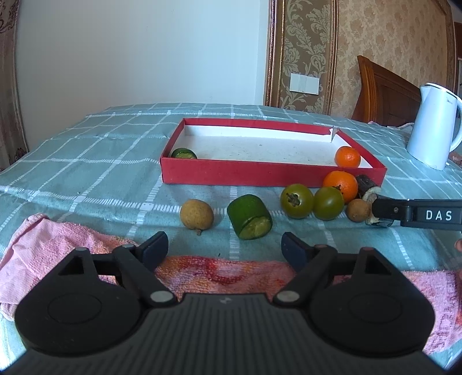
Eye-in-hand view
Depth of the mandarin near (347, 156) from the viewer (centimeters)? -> about 29.4 centimeters
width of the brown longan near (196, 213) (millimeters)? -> about 31 millimeters
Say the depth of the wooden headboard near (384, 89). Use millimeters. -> about 970 millimeters
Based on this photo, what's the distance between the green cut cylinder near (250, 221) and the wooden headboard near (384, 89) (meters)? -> about 1.403 meters
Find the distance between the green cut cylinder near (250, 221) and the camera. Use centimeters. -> about 16.3 centimeters
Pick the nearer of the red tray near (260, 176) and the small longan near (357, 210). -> the small longan
